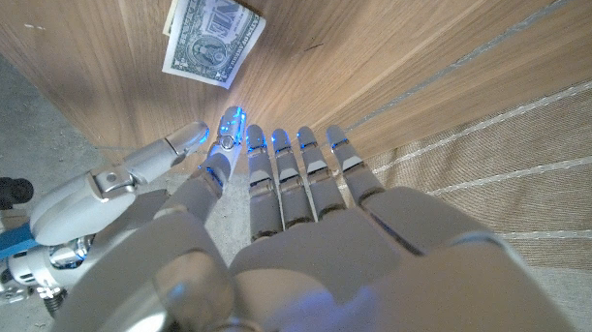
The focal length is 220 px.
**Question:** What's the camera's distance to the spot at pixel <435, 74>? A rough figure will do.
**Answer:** 12 in

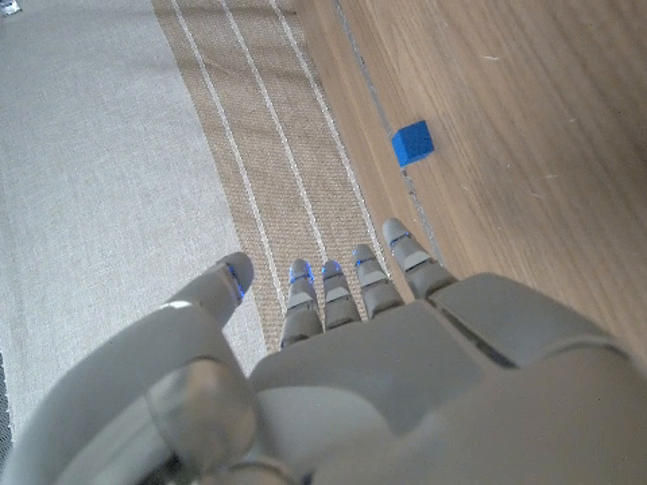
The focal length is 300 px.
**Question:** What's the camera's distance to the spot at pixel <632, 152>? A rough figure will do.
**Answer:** 4 in

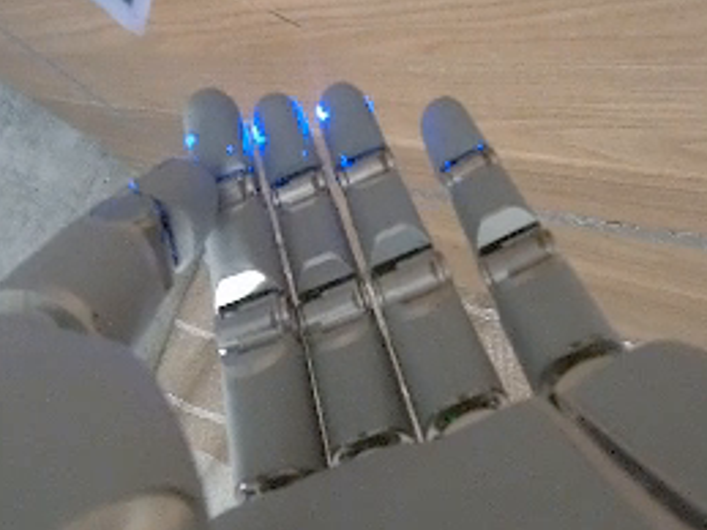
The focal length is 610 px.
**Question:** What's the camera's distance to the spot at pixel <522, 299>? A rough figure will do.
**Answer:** 4 in

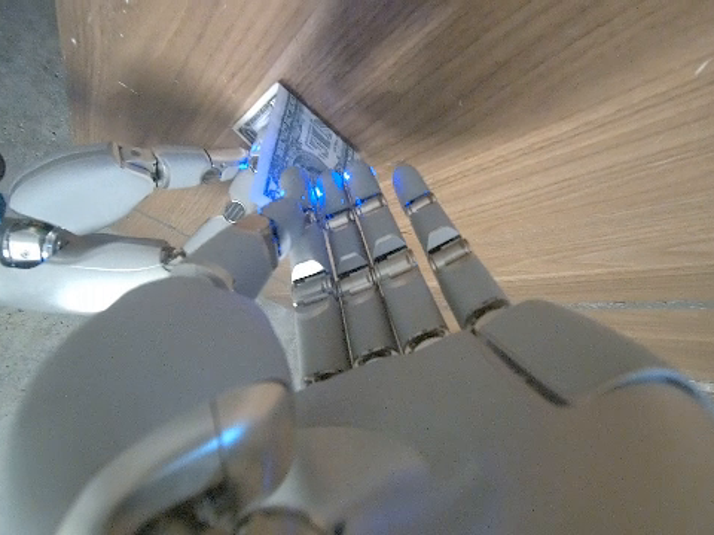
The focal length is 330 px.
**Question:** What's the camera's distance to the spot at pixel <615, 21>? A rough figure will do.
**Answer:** 5 in

